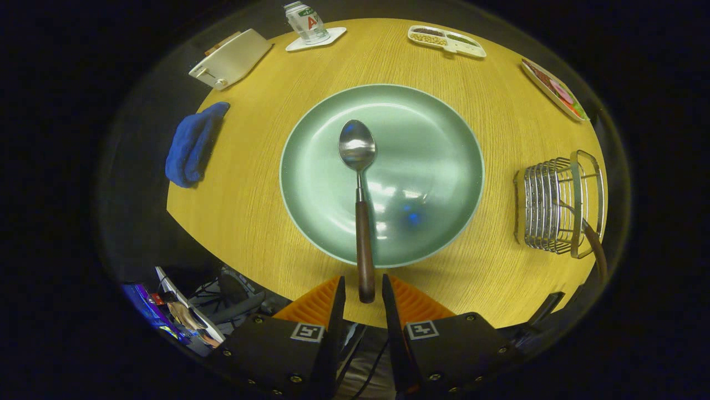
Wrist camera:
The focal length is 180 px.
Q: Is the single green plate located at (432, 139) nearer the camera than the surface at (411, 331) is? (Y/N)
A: N
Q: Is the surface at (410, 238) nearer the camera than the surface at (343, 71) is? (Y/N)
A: Y
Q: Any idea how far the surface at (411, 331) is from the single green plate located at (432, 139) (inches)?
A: 7.5 in
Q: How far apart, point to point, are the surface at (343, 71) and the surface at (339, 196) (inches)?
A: 9.0 in
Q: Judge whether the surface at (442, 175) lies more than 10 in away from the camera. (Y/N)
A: N
